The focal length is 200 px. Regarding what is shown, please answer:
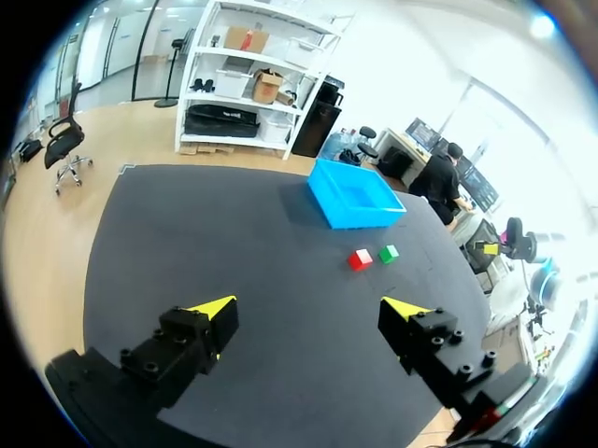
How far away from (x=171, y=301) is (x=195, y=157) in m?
1.646

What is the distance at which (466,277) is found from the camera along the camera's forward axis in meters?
0.579

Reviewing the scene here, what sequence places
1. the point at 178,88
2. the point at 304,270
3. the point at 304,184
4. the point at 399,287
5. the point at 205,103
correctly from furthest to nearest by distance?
the point at 178,88
the point at 205,103
the point at 304,184
the point at 399,287
the point at 304,270

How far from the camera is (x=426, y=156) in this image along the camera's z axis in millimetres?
2421

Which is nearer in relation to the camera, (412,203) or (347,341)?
(347,341)

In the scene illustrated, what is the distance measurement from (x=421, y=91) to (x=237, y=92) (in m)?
2.575

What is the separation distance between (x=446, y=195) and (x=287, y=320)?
2.002 meters

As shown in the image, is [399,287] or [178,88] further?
[178,88]

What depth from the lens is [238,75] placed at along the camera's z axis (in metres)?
1.038

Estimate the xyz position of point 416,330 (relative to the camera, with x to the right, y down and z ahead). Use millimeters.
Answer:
(44, 42, 63)

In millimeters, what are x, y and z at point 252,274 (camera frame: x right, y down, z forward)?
(-80, 68, 272)

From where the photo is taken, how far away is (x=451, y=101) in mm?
2187

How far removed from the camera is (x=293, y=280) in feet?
0.977

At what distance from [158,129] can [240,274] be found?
88.83 inches

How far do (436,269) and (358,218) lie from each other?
0.338 m

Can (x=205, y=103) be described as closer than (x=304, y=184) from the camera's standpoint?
No

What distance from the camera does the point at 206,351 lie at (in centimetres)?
6.5

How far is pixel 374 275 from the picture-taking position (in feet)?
1.238

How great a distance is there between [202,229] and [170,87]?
10.236 feet

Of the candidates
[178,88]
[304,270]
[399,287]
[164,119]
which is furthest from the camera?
[178,88]

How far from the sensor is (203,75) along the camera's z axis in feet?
3.711

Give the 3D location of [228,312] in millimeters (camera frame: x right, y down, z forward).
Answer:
(-43, 46, 94)

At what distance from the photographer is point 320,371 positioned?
0.215 meters
